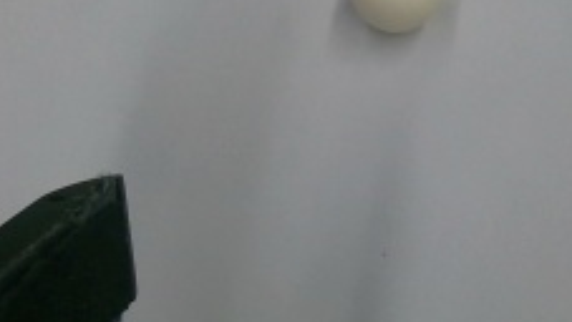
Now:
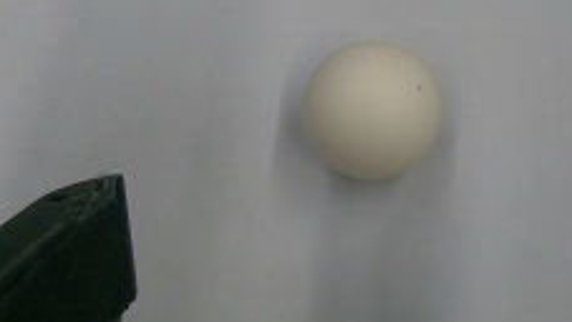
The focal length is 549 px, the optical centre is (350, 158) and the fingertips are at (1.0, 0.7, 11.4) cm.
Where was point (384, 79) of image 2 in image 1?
out of view
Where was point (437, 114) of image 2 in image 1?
out of view
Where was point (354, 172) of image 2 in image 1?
[383, 27]
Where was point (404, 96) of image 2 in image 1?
out of view
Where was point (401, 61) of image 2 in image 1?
out of view
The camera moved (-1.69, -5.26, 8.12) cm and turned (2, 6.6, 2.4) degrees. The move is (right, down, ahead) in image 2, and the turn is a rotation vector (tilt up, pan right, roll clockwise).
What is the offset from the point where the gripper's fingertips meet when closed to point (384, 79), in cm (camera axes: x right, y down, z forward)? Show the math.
Match in image 1: out of view, so can't triangulate
Estimated depth ~ 14.6 cm
Right of the camera = (x - centre x) * depth / focal length = (384 - 350) * 14.6 / 549 = 0.9 cm
Down from the camera = (y - centre y) * depth / focal length = (79 - 158) * 14.6 / 549 = -2.1 cm
From the fingertips = (right, down, depth) - fingertips = (0.9, -2.1, 14.6) - (1.0, 0.7, 11.4) = (-0.1, -2.8, 3.2) cm
If I closed now, would that point be between the fingertips? no
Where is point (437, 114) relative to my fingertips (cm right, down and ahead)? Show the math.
Match in image 1: out of view, so can't triangulate
Estimated depth ~ 15.5 cm
Right of the camera = (x - centre x) * depth / focal length = (437 - 350) * 15.5 / 549 = 2.5 cm
Down from the camera = (y - centre y) * depth / focal length = (114 - 158) * 15.5 / 549 = -1.2 cm
From the fingertips = (right, down, depth) - fingertips = (2.5, -1.2, 15.5) - (1.0, 0.7, 11.4) = (1.5, -1.9, 4.1) cm
If I closed now, would that point be between the fingertips? no
